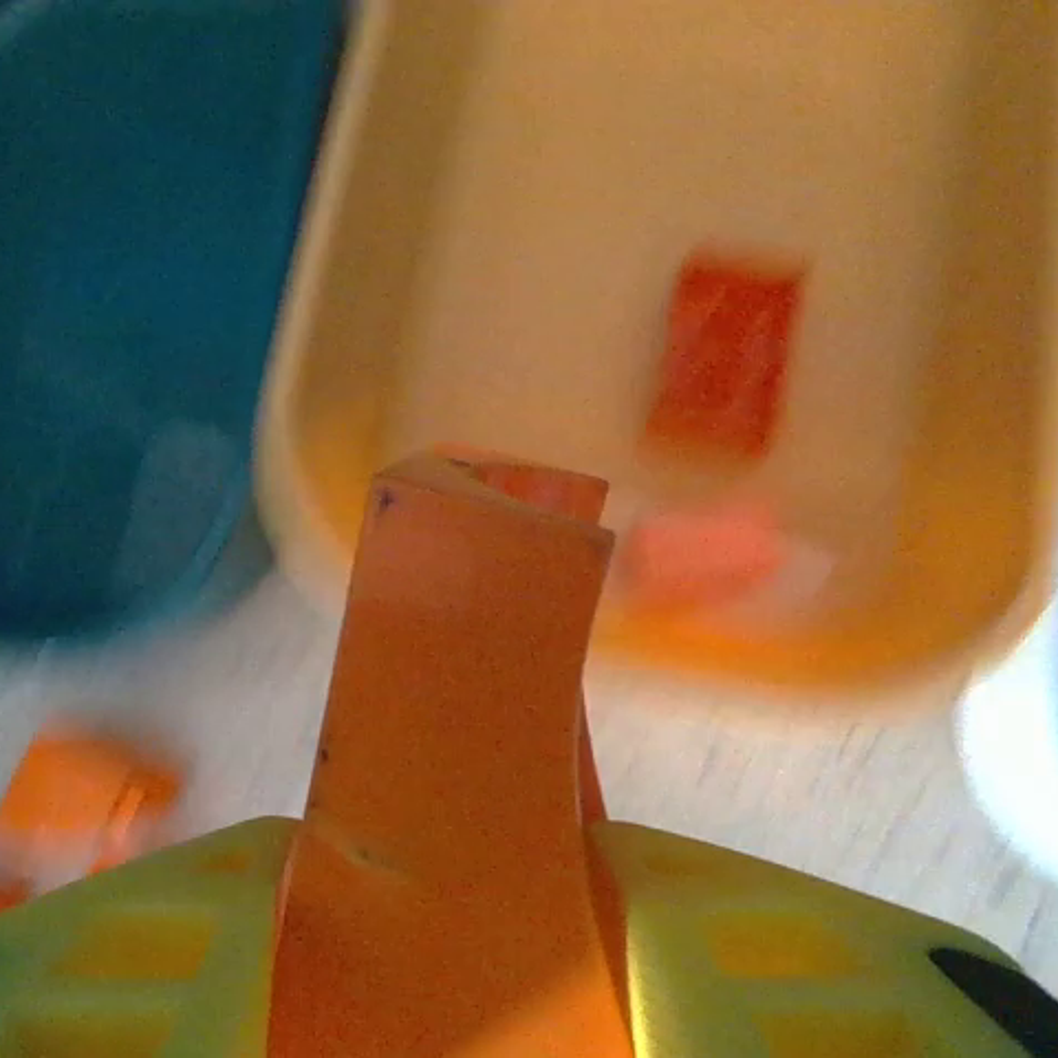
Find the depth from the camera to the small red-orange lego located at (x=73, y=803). 21.8 centimetres
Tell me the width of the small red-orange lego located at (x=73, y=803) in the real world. 3.4 centimetres
